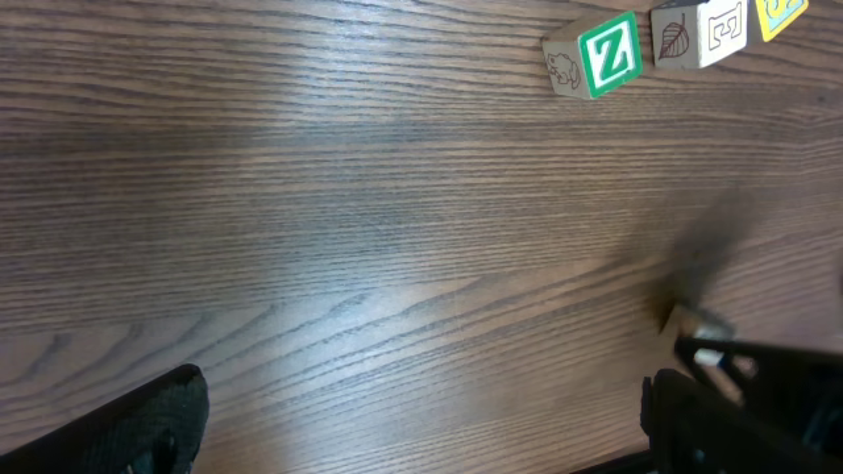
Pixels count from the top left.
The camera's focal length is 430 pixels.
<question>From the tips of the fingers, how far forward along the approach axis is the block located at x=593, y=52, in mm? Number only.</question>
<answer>137</answer>
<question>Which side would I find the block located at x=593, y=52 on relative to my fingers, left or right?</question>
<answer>right</answer>
